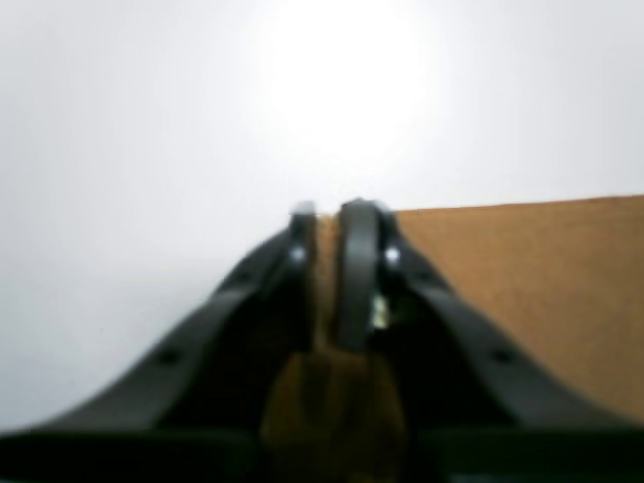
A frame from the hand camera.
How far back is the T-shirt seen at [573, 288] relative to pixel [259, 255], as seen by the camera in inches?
0.9 in
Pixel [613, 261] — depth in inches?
4.9 in
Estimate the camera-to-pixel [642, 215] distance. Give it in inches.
4.8 in
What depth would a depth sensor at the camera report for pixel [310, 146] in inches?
5.1 in
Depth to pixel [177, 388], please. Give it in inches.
2.3 in
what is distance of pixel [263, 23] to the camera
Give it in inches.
4.9 in
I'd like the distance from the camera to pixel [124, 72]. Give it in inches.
5.1 in
